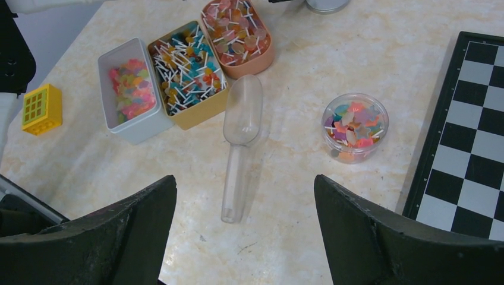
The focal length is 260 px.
### How long would a straight line from the small jar near (356, 116) to the small yellow crate near (43, 119) be, in cm? A rough figure will do. Spell it out.
Fifty-nine centimetres

### How wide does the small jar measure, in cm? A rough figure will do. Spell it out.
Eight centimetres

### How far back from the lens is the small jar, in cm? A rough figure will do. Spell it out.
Thirty-five centimetres

